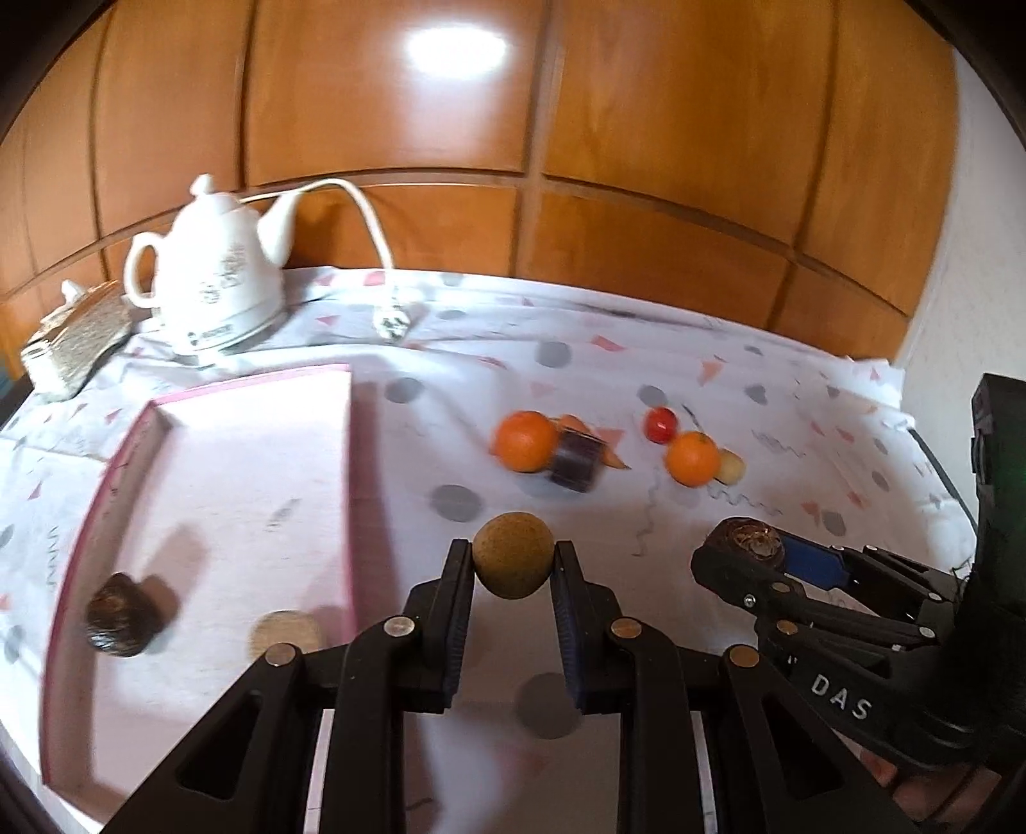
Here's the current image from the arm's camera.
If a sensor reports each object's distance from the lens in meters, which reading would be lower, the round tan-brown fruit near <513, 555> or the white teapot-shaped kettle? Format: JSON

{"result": "the round tan-brown fruit"}

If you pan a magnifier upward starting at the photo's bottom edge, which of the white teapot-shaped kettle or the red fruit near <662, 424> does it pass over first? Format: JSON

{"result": "the red fruit"}

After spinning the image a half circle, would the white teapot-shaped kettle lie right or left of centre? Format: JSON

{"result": "right"}

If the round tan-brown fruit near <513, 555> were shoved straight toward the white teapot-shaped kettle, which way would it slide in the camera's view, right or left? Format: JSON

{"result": "left"}

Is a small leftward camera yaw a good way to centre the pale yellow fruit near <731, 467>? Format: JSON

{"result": "no"}

